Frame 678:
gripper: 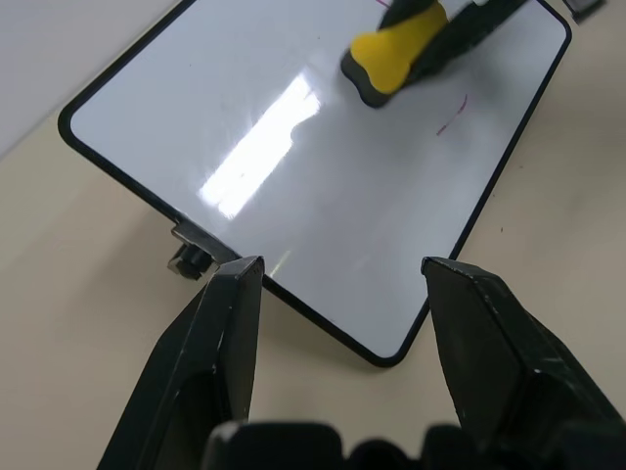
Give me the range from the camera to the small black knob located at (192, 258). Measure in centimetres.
approximately 16.0 centimetres

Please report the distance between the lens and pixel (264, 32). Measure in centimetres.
approximately 19.4 centimetres

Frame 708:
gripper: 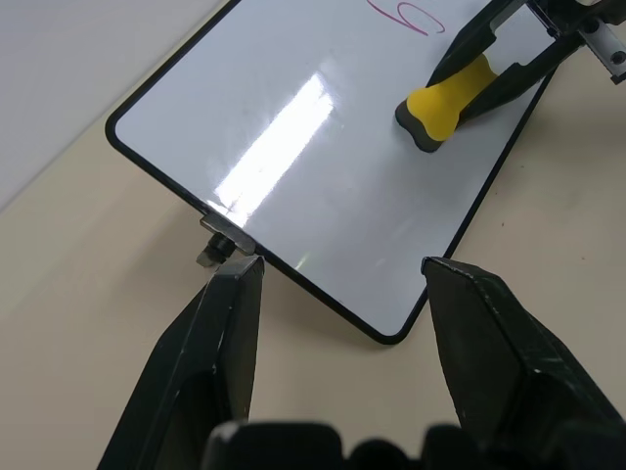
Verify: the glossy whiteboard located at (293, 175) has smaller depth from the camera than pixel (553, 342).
no

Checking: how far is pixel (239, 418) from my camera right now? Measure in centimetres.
approximately 7.1 centimetres

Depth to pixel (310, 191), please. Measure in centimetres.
approximately 20.5 centimetres

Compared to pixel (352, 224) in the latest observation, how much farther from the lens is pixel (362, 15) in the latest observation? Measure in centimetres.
approximately 3.3 centimetres

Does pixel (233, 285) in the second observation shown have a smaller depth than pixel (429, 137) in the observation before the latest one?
yes

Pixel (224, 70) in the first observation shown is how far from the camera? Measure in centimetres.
approximately 18.2 centimetres

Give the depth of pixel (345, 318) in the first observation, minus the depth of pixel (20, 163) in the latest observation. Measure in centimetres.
-15.6 centimetres

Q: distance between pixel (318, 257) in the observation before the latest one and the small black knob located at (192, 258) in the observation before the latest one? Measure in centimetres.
approximately 5.7 centimetres

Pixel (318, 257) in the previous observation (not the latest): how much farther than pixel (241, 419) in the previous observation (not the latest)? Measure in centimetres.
approximately 11.1 centimetres

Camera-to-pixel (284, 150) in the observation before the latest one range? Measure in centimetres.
approximately 18.5 centimetres

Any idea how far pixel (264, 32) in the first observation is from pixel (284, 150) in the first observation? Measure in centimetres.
approximately 6.4 centimetres

